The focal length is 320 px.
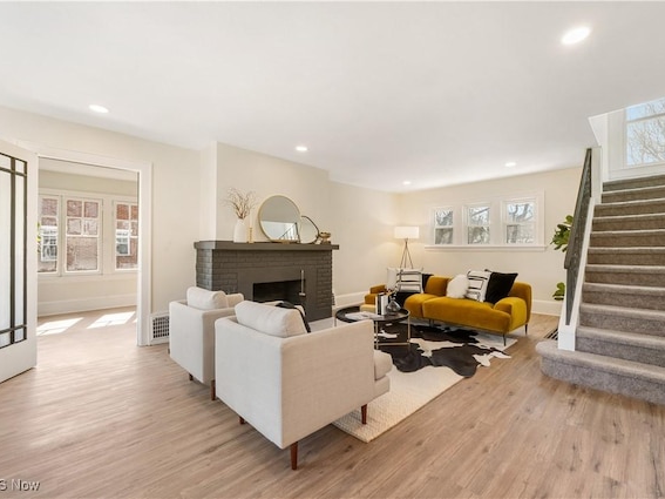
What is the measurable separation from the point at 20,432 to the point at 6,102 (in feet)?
9.80

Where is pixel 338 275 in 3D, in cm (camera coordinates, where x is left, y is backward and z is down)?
(-13, -636, 51)

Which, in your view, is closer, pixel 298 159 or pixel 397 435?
pixel 397 435

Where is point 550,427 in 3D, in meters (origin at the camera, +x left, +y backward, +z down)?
(-1.46, -2.05, 1.19)

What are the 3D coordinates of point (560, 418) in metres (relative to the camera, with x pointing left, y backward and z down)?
(-1.60, -2.16, 1.19)

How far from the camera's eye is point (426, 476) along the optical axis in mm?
1653

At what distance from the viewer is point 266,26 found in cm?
199

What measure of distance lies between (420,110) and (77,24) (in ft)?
8.69

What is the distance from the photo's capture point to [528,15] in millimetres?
1814

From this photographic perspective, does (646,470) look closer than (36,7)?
Yes

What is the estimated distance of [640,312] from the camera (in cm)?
276

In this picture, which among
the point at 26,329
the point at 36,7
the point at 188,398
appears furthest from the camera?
the point at 26,329

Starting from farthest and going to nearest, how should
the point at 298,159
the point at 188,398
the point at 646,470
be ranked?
1. the point at 298,159
2. the point at 188,398
3. the point at 646,470

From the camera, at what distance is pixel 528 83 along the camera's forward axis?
8.42 feet

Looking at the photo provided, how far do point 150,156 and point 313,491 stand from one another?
13.6 ft

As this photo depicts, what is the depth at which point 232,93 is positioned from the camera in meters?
2.87

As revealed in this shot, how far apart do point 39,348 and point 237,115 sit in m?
3.54

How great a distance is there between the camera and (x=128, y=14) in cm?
193

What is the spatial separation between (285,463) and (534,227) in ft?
18.4

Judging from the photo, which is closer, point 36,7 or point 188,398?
point 36,7

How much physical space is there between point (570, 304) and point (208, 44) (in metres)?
3.78

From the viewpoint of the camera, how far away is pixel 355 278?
6716mm

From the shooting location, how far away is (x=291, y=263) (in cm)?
488
